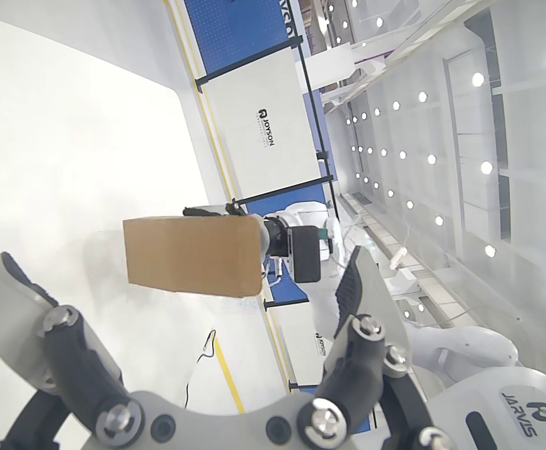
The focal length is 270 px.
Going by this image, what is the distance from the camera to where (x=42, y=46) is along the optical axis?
287 millimetres

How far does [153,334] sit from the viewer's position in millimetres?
402

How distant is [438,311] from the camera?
6.041 meters

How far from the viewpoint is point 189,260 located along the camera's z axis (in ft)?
0.933

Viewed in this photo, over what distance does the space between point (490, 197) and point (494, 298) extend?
1851 millimetres

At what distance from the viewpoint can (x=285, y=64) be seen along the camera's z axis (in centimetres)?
271.3

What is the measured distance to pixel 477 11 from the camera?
407.7cm

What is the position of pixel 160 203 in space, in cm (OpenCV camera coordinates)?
(-22.1, -4.4, 51.2)

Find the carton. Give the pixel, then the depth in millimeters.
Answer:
(192,263), 284 millimeters

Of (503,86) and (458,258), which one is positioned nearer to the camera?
(503,86)

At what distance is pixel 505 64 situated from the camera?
13.374 ft

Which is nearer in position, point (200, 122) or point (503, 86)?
point (200, 122)

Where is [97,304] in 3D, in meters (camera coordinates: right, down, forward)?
(-0.217, 0.099, 0.298)

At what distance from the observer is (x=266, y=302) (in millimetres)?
3564

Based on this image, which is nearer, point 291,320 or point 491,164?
point 291,320

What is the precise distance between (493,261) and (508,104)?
8.651 feet

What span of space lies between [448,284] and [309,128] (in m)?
5.109

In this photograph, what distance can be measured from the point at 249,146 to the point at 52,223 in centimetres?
288.7
